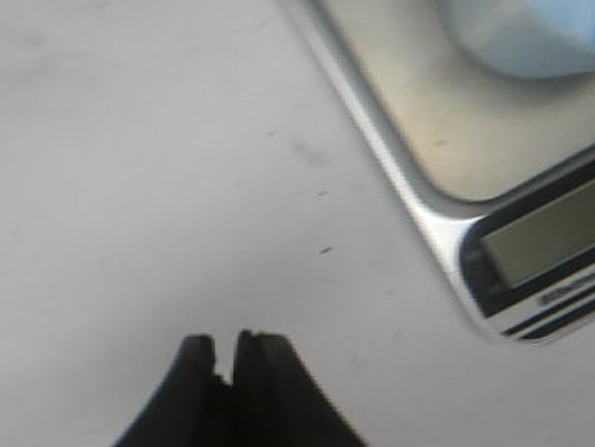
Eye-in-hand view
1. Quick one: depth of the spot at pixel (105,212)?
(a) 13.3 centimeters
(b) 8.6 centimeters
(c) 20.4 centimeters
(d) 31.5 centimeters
d
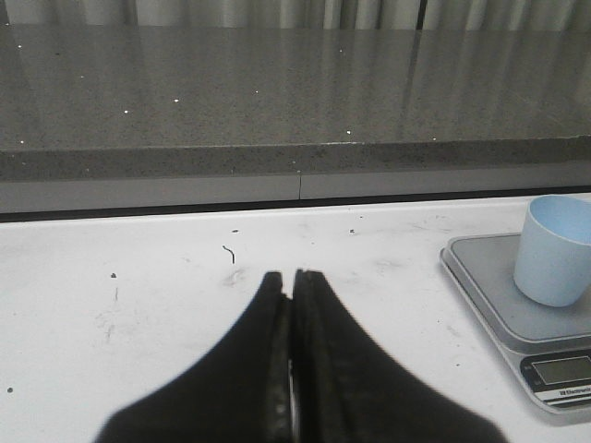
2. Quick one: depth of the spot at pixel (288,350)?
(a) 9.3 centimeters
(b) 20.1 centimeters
a
